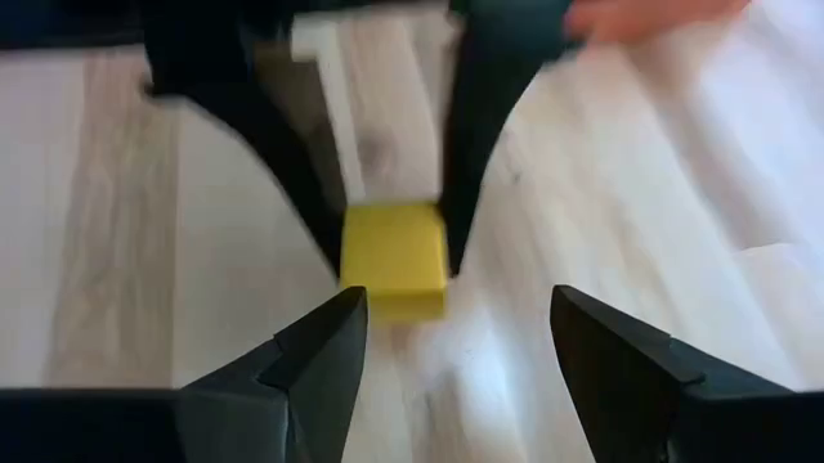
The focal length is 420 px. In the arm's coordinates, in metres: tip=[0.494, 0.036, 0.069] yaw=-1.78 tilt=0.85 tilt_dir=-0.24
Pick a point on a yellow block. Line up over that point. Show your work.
Yellow block: at (393, 259)
Going straight down, the gripper lands at: (436, 358)
Gap right in the image ≈ -0.017 m
Gap up in the image ≈ 0.014 m
Image right, in the arm's axes = (cos(yaw), sin(yaw)) = (cos(-1.78), sin(-1.78)) = (-0.208, -0.978)
Image up, in the arm's axes = (-sin(yaw), cos(yaw)) = (0.978, -0.208)
Move = gap right * image right + gap up * image up = -0.017 * (-0.208, -0.978) + 0.014 * (0.978, -0.208) = (0.017, 0.014) m
Goal = tip + move = (0.494, 0.036) + (0.017, 0.014) = (0.511, 0.050) m
Distance to move = sqrt(0.017^2 + 0.014^2) = 0.022 m
Lined up already (within 0.02 m)? 0.022 >= 0.02, so no
